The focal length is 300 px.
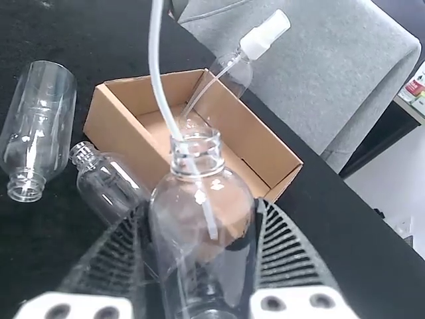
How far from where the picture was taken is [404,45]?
0.43 meters

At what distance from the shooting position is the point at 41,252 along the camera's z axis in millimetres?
183

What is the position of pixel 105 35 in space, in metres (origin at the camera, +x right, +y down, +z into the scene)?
(-0.128, -0.147, 0.370)

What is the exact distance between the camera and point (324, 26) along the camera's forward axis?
464 millimetres

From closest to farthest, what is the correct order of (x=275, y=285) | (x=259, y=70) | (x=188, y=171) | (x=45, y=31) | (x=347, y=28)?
1. (x=275, y=285)
2. (x=188, y=171)
3. (x=45, y=31)
4. (x=347, y=28)
5. (x=259, y=70)

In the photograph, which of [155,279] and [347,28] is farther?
[347,28]

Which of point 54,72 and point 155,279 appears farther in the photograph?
point 54,72

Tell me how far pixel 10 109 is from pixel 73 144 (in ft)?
0.17

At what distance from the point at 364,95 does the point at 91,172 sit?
1.388 feet

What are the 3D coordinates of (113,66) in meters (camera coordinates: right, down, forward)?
(-0.108, -0.100, 0.338)

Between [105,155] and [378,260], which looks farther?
[378,260]

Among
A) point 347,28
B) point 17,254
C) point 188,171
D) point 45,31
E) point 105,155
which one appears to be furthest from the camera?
point 347,28

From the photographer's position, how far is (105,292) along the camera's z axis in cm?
8.8

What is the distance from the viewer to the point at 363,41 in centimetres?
44.7

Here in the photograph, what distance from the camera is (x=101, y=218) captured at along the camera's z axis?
0.696ft

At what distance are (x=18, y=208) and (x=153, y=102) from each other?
0.16 metres

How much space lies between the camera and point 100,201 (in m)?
0.21

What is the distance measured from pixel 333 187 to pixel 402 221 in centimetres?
90.8

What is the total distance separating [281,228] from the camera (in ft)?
0.36

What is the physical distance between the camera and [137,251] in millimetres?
105

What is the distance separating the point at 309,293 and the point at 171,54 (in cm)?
39.4

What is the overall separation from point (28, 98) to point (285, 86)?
0.40 meters

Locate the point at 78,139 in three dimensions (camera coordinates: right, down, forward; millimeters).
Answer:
(-109, -13, 251)
